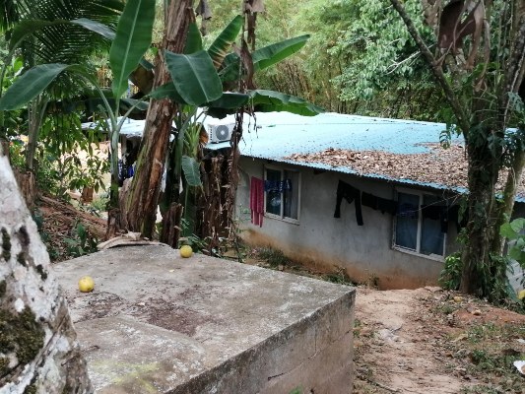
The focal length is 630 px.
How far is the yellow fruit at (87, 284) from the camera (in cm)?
406.6
